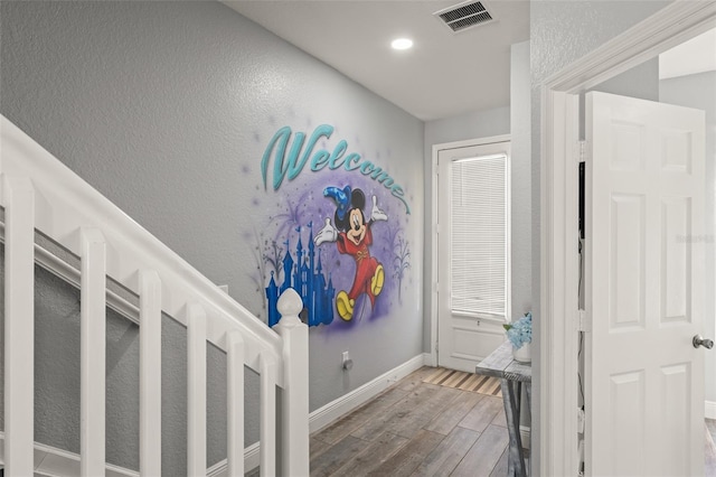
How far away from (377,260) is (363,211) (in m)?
0.50

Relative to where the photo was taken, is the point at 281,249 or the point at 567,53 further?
the point at 281,249

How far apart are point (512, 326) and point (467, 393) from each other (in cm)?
156

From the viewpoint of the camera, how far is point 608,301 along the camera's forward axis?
1.68 m

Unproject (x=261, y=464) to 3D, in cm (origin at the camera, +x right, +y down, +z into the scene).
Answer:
(-23, 54, 98)

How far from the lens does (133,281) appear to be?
0.77 m

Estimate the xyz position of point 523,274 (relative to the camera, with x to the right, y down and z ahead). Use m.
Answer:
(1.16, 0.26, 2.85)

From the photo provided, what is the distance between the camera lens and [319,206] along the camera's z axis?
296cm

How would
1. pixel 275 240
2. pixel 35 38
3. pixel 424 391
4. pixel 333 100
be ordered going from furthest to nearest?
1. pixel 424 391
2. pixel 333 100
3. pixel 275 240
4. pixel 35 38

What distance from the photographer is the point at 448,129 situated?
433cm

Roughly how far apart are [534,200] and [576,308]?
492 millimetres

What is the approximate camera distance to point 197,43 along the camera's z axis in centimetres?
211

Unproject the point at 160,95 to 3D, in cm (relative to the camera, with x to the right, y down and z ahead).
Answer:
(-95, -69, 194)

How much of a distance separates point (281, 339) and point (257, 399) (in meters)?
1.58

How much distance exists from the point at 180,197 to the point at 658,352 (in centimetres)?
234

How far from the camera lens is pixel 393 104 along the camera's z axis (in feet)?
12.8

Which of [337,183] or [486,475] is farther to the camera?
[337,183]

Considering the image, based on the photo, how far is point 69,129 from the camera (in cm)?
162

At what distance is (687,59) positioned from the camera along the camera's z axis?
2.88 meters

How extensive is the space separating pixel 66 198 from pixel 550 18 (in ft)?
6.00

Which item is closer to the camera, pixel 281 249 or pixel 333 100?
pixel 281 249

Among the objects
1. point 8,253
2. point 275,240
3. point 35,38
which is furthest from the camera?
point 275,240

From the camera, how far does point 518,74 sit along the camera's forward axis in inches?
109
